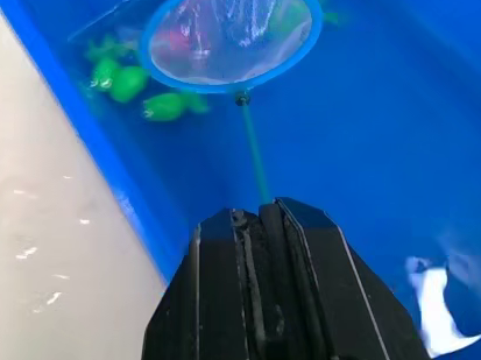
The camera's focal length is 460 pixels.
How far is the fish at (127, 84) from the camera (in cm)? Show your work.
Real size ≈ 1.7 cm
Opposite edges: (116, 72), (137, 94)
Apparent size = √((137 − 116)² + (94 − 72)²) = 30 px
Distance from the camera = focal length × real size ÷ apparent size = 460 × 1.7 ÷ 30 = 26.1 cm
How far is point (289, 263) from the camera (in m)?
0.072
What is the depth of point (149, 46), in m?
0.189
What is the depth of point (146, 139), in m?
0.255
